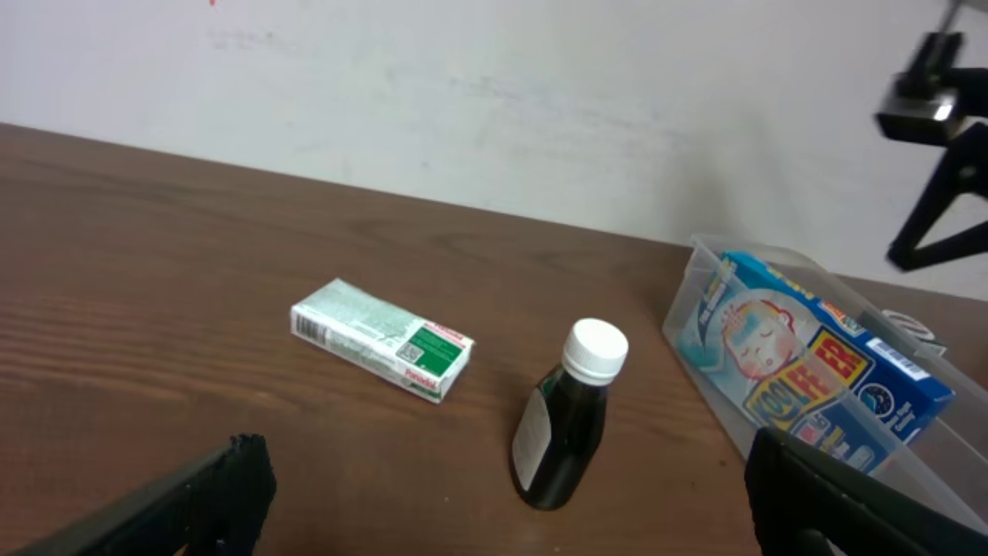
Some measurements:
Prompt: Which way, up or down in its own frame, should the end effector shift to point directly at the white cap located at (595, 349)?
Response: Down.

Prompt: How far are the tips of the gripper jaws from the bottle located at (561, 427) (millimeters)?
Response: 175 mm.

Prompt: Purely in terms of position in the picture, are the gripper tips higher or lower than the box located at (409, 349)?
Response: Lower.

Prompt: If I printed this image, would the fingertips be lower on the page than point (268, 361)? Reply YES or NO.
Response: YES.

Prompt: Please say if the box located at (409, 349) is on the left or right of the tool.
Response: Left.

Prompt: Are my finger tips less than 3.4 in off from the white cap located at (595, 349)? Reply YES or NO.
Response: NO.

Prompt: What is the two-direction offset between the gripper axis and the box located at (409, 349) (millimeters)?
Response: Left: 58 mm; down: 118 mm.

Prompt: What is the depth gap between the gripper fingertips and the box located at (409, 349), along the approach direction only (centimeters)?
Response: 20.9 cm.

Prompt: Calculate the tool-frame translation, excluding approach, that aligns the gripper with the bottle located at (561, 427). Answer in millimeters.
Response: Right: 34 mm; down: 112 mm.

